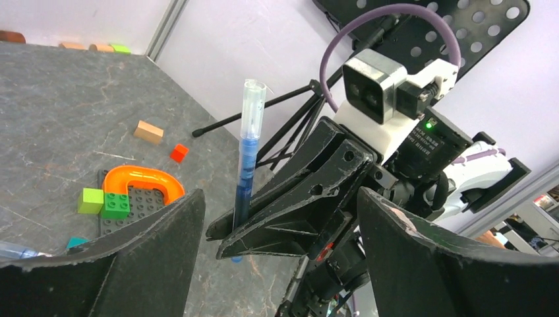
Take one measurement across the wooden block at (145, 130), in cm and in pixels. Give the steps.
Physical span ≈ 4.9 cm
Endpoints: (137, 127), (161, 138)
Apparent span = √((161 - 137)² + (138 - 127)²) = 26 px
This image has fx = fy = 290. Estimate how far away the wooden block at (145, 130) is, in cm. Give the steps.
Distance = focal length × physical span / apparent span = 290 × 4.9 / 26 = 54.7 cm
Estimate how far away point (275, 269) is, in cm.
54.6
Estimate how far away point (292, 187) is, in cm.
21.1
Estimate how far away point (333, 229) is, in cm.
21.7
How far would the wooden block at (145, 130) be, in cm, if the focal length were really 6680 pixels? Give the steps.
Distance = focal length × physical span / apparent span = 6680 × 4.9 / 26 = 1258.9 cm
